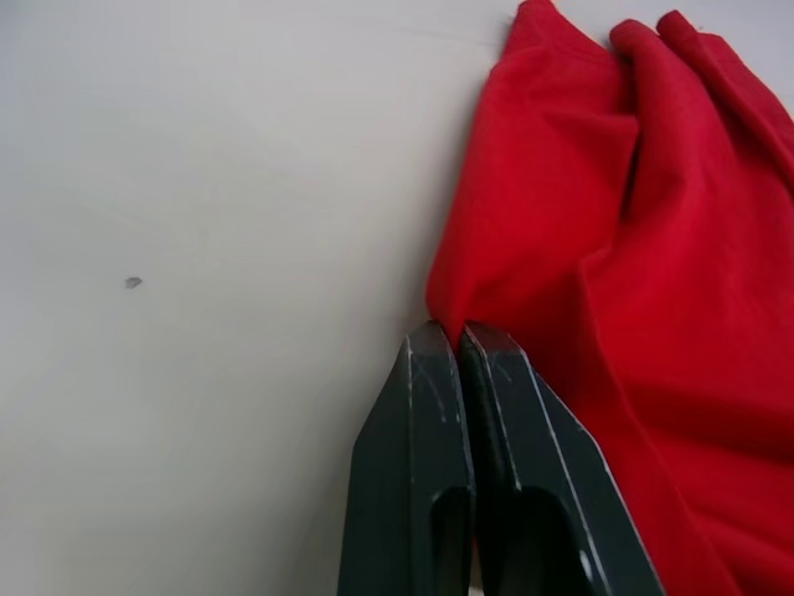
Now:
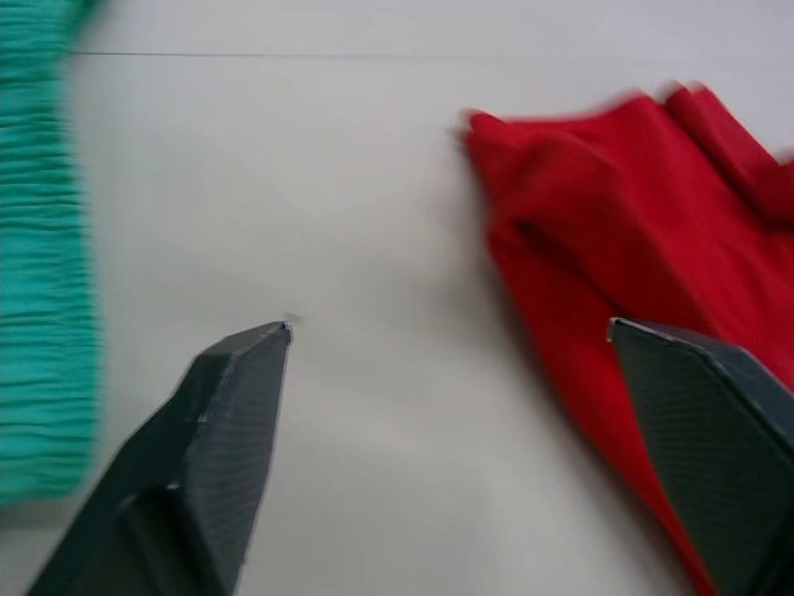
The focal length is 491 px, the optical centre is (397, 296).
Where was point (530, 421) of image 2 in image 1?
hidden
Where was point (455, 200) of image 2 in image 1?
[422, 166]
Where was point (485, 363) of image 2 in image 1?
hidden
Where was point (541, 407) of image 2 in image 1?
hidden
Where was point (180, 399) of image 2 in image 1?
on the gripper
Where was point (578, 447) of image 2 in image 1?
hidden
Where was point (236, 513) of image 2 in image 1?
on the gripper
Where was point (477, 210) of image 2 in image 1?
[446, 180]
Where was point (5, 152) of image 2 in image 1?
out of view
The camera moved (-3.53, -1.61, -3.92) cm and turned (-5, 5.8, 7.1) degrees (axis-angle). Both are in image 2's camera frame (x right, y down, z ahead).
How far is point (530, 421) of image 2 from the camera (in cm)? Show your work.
In image 1: hidden, so can't triangulate
Estimated depth ≈ 14.4 cm
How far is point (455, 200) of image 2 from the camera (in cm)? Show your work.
In image 1: (422, 166)
Lens distortion: small
Corrected for the turn = (422, 166) rotated by (5, -5.8, -7.1) degrees = (353, 120)
Parallax in x = 353 - 455 = -102 px
Pixels from centre = 353 - 397 = -44 px
Depth = (focal length · move right - pixels from centre · move ahead) / parallax = (491 · (-3.53) - (-44) · (-3.92)) / (-102) = (-1733.23 - 172.48) / (-102) = -1905.71 / (-102) = 18.7 cm
